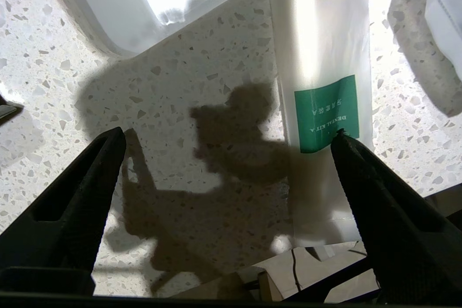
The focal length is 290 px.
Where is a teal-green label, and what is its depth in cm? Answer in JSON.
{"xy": [326, 103], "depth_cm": 12.0}
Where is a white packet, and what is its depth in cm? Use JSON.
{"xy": [321, 20], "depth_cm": 10.7}
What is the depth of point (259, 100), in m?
0.13
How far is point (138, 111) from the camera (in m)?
0.13
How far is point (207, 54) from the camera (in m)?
0.12
